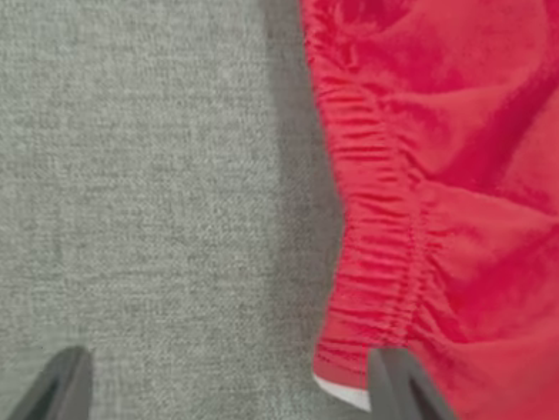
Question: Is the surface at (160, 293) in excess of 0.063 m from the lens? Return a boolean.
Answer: true

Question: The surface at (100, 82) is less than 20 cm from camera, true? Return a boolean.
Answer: true

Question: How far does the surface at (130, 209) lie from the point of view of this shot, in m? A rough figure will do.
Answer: 0.15

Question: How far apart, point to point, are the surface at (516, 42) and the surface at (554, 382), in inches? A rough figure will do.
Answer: 3

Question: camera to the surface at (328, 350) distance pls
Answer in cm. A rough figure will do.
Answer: 13

